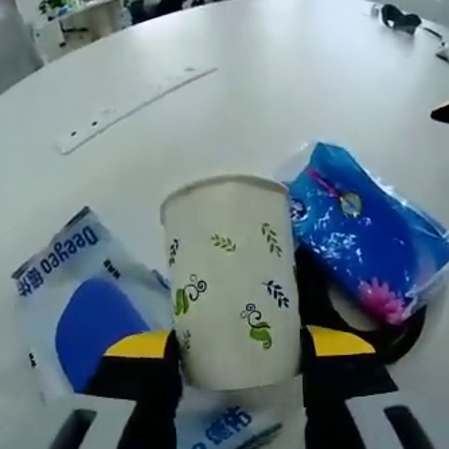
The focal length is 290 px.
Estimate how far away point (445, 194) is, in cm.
24.1
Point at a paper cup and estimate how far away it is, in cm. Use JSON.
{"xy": [227, 277], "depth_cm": 10.0}
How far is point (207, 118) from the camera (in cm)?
33.9
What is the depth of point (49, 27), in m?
2.055
